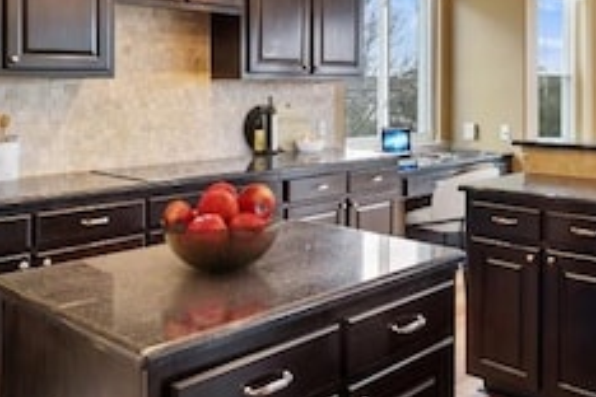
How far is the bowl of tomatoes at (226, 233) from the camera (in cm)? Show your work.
Opposite edges: (163, 228), (277, 228)
Actual size ≈ 25.6 cm
Size in pixels = 277 − 163 = 114 px
Focal length ≈ 730 px
Depth = focal length × actual size ÷ size in pixels = 730 × 25.6 ÷ 114 = 163.9 cm
